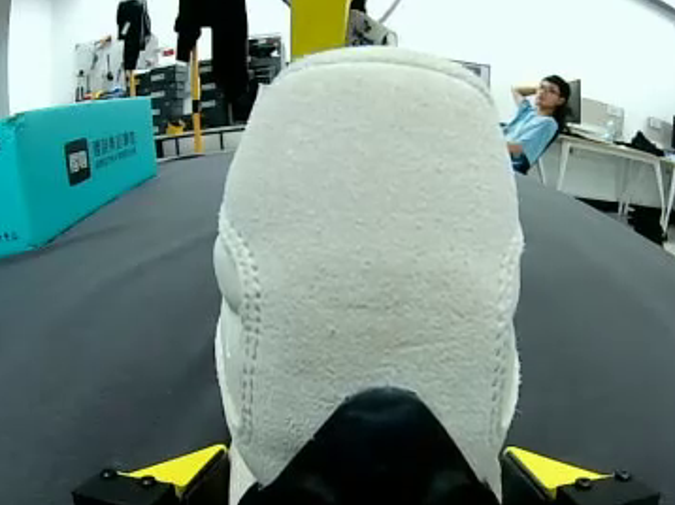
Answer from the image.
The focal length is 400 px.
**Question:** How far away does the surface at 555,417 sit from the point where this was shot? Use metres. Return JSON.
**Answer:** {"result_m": 0.13}

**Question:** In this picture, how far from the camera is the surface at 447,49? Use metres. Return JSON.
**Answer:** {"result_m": 2.87}

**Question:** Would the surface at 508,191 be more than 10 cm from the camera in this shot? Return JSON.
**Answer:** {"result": false}

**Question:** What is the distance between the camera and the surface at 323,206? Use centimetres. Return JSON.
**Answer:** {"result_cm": 8}

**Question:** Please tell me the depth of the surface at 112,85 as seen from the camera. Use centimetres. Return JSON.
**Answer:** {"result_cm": 286}

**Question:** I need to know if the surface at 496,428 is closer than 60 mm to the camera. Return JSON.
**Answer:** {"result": false}

